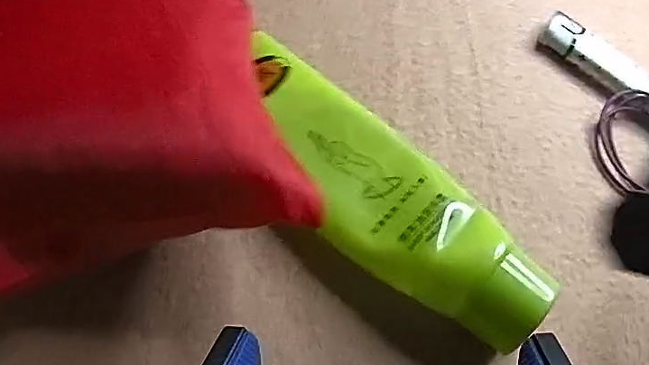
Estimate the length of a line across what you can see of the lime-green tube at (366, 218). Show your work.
Real span ~ 3.9 cm
Edges: (339, 256), (418, 151)
Apparent span = sqrt((418 - 339)**2 + (256 - 151)**2) = 131 px
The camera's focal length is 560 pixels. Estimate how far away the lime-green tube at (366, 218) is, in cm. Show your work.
Distance = focal length * real span / apparent span = 560 * 3.9 / 131 = 16.7 cm
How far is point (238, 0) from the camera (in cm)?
15.4
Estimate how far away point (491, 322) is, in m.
0.149
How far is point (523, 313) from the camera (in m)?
0.147
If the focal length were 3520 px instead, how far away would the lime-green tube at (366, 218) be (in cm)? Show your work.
Distance = focal length * real span / apparent span = 3520 * 3.9 / 131 = 104.8 cm
